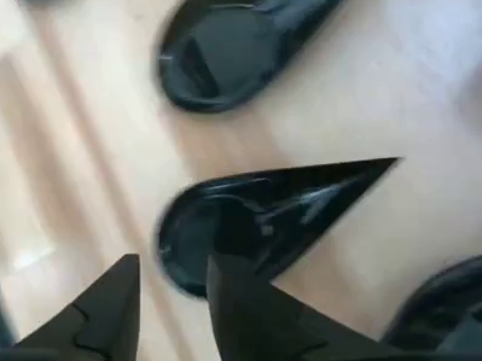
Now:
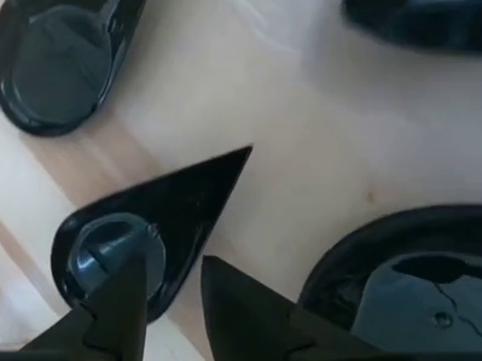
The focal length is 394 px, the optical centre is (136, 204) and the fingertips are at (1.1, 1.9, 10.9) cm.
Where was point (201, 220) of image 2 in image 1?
[319, 217]
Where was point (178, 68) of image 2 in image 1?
[332, 79]
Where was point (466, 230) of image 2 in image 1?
out of view
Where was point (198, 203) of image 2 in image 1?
[320, 201]
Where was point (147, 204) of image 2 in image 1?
[266, 192]
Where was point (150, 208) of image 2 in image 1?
[268, 196]
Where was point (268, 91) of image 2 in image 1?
[418, 117]
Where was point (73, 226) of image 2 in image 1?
[186, 197]
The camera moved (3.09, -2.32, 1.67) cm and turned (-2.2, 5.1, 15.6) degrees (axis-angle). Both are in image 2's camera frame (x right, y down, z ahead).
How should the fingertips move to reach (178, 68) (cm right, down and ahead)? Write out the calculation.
In image 1: (332, 79)
Lens distortion: small
With the camera's turn undone = (332, 79) rotated by (2.2, -5.1, -15.6) degrees = (252, 24)
Disparity in x = 252 - 178 = 74 px
Pixels from centre = 252 - 136 = 116 px
Depth = (focal length * move right - pixels from centre * move ahead) / disparity = (394 * 3.09 - 116 * 1.67) / 74 = (1217.46 - 193.72) / 74 = 1023.74 / 74 = 13.8 cm
Right of the camera = (x - centre x) * depth / focal length = (178 - 136) * 13.8 / 394 = 1.5 cm
Down from the camera = (y - centre y) * depth / focal length = (68 - 204) * 13.8 / 394 = -4.8 cm
Offset = (right, down, depth) - fingertips = (1.5, -4.8, 13.8) - (1.1, 1.9, 10.9) = (0.4, -6.7, 2.9) cm
Would the fingertips close on that exact spot? no
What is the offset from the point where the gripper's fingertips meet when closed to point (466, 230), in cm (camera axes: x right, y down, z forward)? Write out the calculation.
In image 1: out of view, so can't triangulate
Estimated depth ≈ 10.7 cm
Right of the camera = (x - centre x) * depth / focal length = (466 - 136) * 10.7 / 394 = 9.0 cm
Down from the camera = (y - centre y) * depth / focal length = (230 - 204) * 10.7 / 394 = 0.7 cm
Offset = (right, down, depth) - fingertips = (9.0, 0.7, 10.7) - (1.1, 1.9, 10.9) = (7.9, -1.2, -0.2) cm
Would the fingertips close on that exact spot? no
